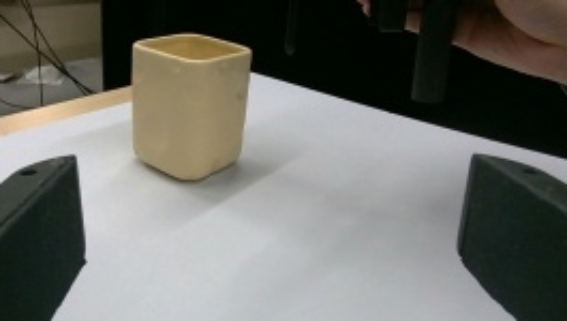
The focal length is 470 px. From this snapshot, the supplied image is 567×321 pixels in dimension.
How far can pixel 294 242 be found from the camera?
0.347m

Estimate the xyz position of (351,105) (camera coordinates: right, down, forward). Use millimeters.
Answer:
(93, -76, 656)

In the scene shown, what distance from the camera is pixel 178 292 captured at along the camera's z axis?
0.281 m

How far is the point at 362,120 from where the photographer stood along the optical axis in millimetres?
607

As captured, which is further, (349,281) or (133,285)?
(349,281)

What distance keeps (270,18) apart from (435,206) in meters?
0.950

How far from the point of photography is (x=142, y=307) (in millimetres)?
266

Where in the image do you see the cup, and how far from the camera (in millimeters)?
(191, 103), 361 millimeters

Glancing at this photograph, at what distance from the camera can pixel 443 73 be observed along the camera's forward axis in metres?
0.353

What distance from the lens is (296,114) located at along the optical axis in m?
0.597

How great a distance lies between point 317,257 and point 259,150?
0.564 ft

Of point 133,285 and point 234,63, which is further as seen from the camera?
point 234,63

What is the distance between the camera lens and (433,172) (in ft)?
1.614

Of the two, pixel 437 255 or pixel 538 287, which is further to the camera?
pixel 437 255

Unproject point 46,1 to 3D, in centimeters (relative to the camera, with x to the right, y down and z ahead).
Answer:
(-84.2, -56.6, 154.6)

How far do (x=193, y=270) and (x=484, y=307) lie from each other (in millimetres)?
189

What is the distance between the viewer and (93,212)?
0.341 m

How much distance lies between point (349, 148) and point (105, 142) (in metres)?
0.259
